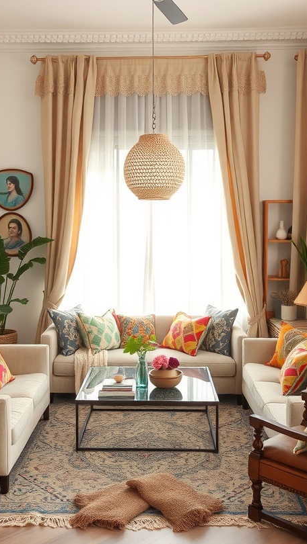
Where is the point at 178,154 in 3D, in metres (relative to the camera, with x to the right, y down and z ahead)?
(0.18, -0.85, 3.97)

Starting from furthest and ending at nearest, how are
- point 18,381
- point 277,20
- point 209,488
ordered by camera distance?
point 277,20
point 18,381
point 209,488

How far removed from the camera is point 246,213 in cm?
526

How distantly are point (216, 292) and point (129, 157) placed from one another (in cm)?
200

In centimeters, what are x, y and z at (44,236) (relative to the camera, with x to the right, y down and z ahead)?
(-108, -36, 548)

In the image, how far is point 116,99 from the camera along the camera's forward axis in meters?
5.37

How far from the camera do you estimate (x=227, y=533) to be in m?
2.87

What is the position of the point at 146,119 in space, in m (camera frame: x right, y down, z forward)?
(-0.07, -1.50, 5.39)

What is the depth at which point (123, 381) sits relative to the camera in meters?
4.11

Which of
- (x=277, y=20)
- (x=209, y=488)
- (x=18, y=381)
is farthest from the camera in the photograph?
(x=277, y=20)

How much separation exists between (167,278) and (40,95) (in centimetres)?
217

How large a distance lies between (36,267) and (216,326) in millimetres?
1891

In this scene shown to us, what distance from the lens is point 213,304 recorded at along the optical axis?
5.48 m

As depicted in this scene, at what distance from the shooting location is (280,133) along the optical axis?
5403mm

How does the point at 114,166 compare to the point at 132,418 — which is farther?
the point at 114,166

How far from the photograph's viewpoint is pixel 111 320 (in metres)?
5.10

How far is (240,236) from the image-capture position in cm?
533

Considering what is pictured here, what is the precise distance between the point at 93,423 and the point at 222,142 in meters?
2.82

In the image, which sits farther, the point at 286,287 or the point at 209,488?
the point at 286,287

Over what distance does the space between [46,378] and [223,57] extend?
3.36 metres

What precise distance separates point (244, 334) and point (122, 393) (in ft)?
4.84

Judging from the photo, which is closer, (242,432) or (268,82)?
(242,432)

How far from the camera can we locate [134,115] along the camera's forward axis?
17.6 feet
